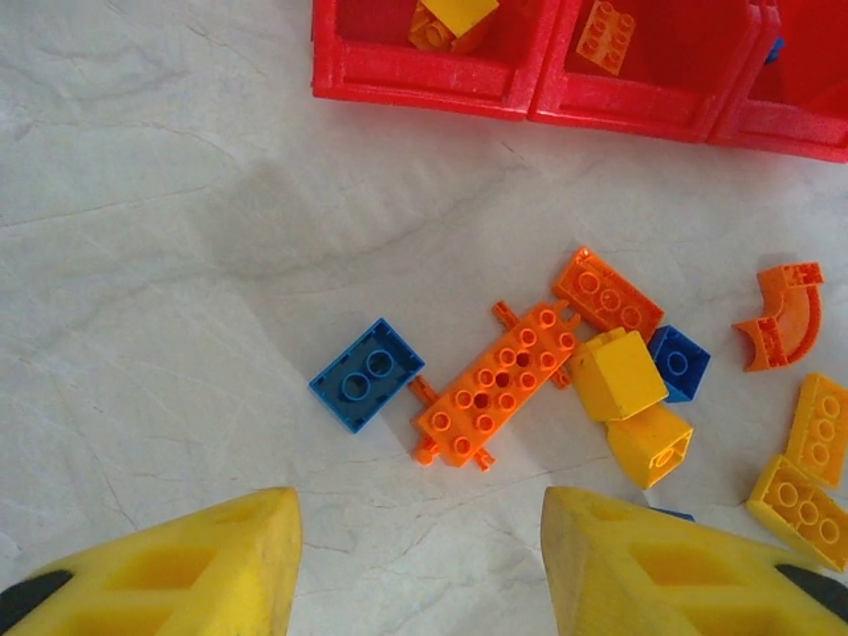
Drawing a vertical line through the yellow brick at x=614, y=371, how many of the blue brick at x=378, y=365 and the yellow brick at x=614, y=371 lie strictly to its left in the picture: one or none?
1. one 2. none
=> 1
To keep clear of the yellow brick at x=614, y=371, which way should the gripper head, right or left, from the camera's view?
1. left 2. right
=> 1
